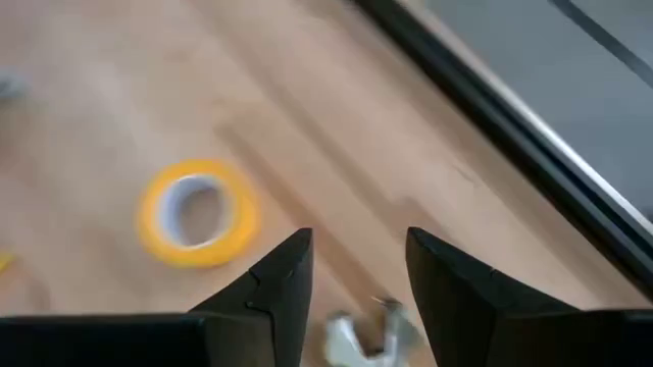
Would the hand remain short of the yellow tape roll located at <191, 176> following a 18 centimetres forward move along its axis?
Answer:
No.
In which direction and by how much should the end effector translate sideways to align with the yellow tape roll located at <191, 176> (centimetres)? No need to be exact.
Answer:
Approximately 9 centimetres left.
